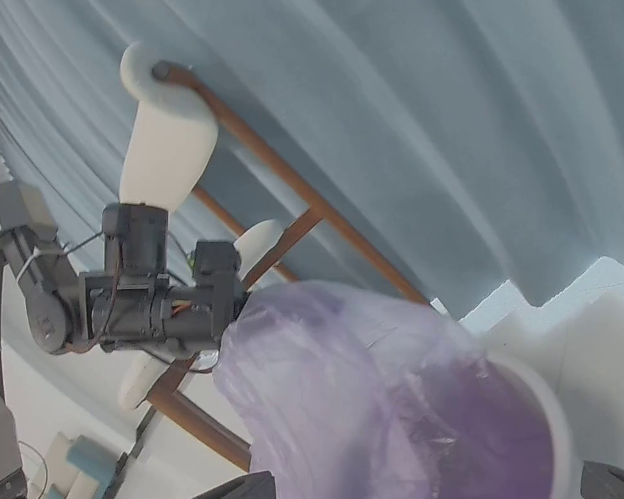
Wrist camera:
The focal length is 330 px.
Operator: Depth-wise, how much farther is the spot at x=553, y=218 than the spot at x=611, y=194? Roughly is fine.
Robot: Approximately 10cm
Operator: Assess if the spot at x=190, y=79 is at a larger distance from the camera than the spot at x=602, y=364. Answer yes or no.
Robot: Yes
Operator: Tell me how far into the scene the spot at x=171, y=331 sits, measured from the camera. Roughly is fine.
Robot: Approximately 29cm
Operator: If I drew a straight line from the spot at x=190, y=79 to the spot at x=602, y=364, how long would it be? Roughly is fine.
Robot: Approximately 74cm
